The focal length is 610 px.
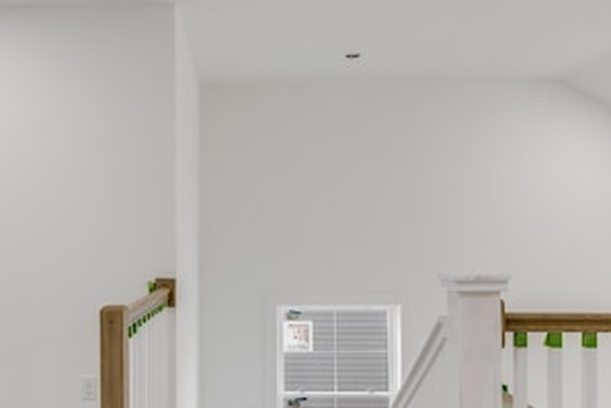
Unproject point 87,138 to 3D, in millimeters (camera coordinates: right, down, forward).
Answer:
(-1136, -336, 3068)

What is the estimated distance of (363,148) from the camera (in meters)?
4.83

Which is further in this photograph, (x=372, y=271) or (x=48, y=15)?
(x=372, y=271)

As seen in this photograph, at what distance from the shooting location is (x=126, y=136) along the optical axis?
3089 millimetres

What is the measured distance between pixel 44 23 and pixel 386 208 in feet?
9.16

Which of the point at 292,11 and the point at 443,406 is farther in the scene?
the point at 292,11

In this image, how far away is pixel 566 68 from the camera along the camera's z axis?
4611 millimetres

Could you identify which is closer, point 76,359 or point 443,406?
point 443,406

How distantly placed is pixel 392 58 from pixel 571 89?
157 cm

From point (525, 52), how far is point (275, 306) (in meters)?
2.48

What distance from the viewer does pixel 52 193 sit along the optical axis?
3.04 meters

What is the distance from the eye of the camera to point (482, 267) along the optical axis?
4803mm

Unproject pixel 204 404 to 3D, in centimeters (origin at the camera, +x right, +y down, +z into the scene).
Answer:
(-80, 157, 459)

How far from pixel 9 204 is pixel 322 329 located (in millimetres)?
2699

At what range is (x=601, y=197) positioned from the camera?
4.88m

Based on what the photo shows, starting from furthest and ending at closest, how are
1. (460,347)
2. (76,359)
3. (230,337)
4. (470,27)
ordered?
(230,337), (470,27), (76,359), (460,347)

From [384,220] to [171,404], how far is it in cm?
234

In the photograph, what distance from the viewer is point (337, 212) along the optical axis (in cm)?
479

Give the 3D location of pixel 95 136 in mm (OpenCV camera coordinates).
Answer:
(-1093, -347, 3072)

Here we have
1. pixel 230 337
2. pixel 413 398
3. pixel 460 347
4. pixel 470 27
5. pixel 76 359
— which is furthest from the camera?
pixel 230 337

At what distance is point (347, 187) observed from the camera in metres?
4.81

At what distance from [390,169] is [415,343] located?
1360 mm

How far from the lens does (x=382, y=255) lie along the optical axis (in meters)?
4.78
